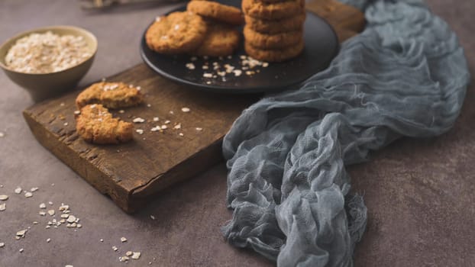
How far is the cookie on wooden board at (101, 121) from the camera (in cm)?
92.7
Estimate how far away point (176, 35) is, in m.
1.01
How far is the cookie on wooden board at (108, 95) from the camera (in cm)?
97.3
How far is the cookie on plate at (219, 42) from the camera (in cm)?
102.1
